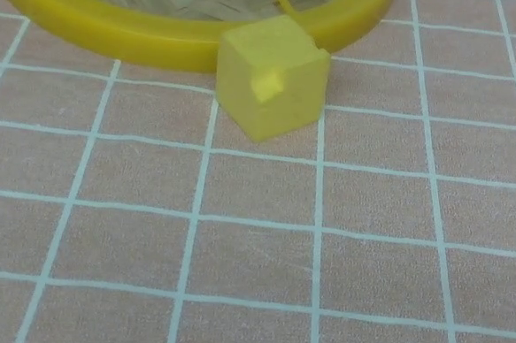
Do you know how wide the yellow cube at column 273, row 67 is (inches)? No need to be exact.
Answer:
2 inches
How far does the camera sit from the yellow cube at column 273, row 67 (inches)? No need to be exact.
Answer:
14 inches
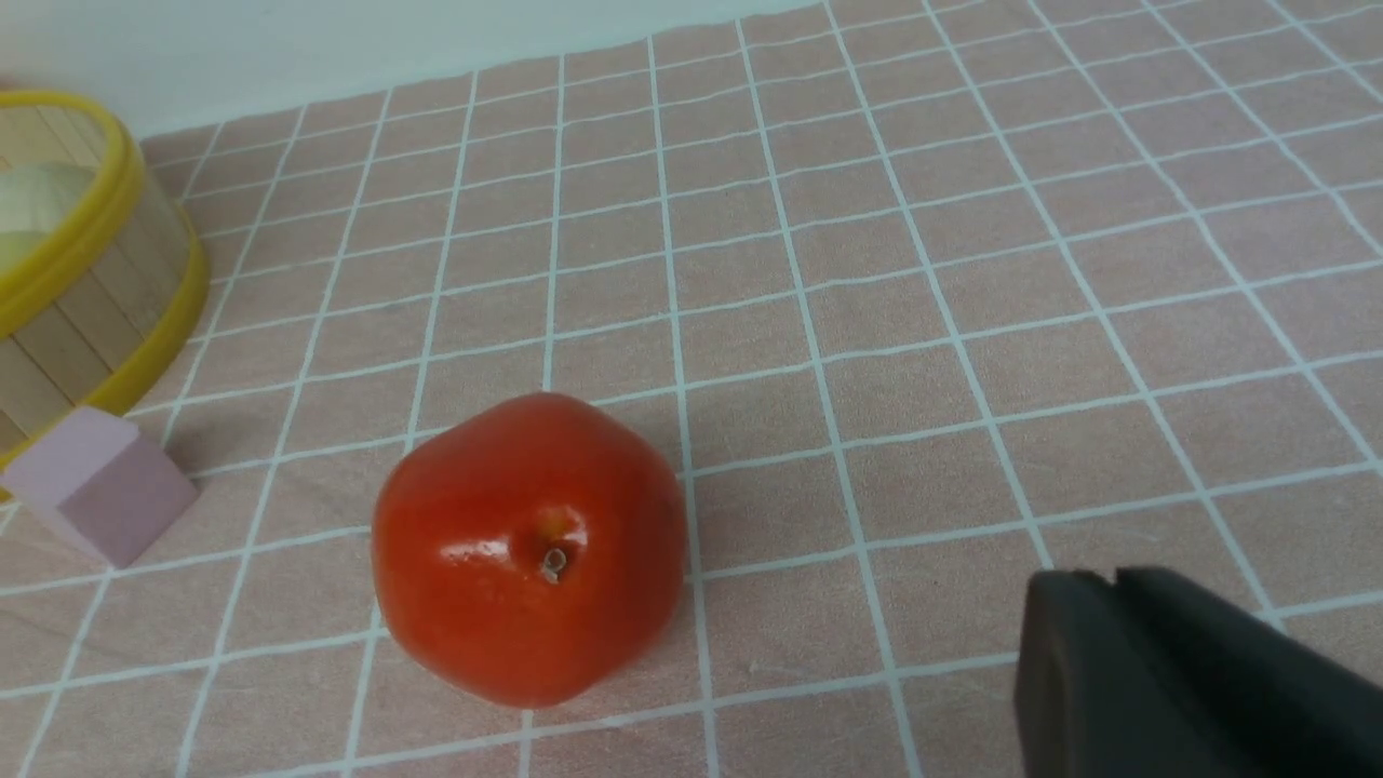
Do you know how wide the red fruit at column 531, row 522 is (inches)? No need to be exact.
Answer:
3 inches
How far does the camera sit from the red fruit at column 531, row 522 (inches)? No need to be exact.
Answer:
9 inches
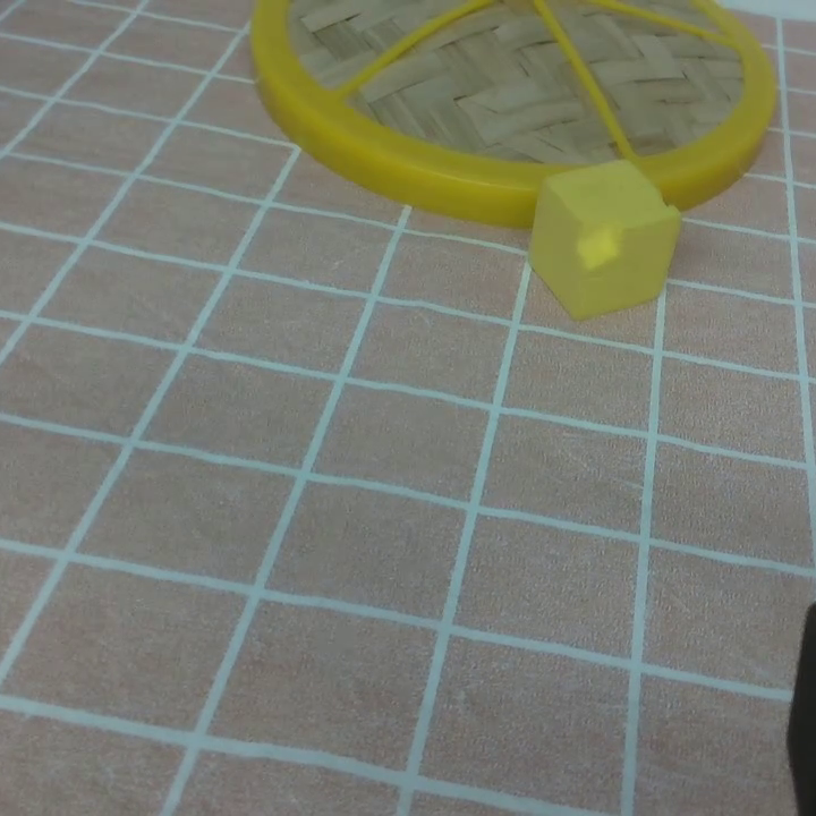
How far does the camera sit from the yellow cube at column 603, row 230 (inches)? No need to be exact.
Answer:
14 inches
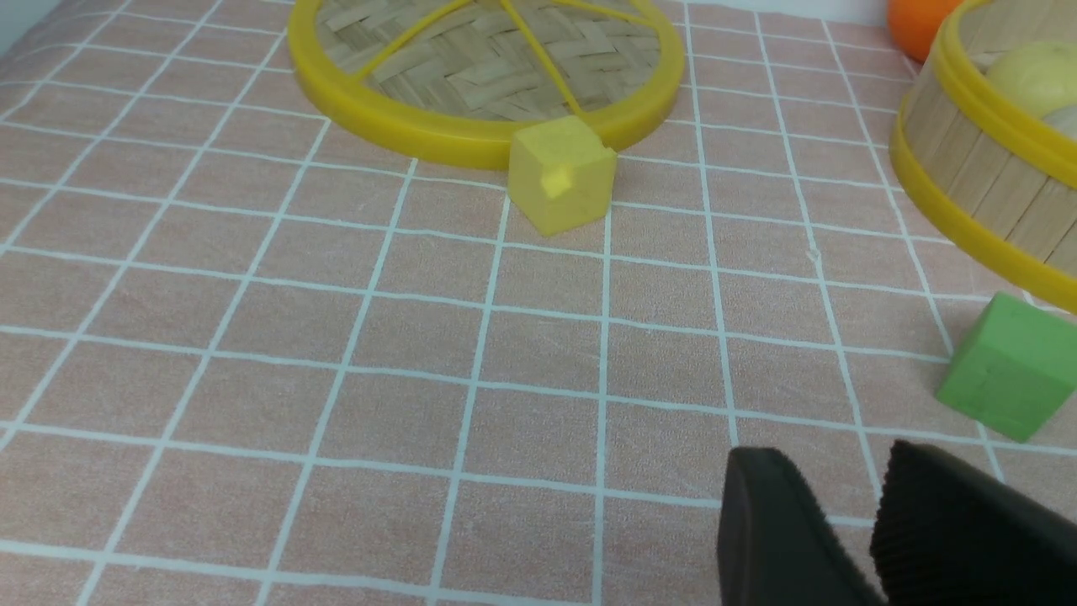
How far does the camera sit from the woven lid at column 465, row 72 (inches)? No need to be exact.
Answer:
17 inches
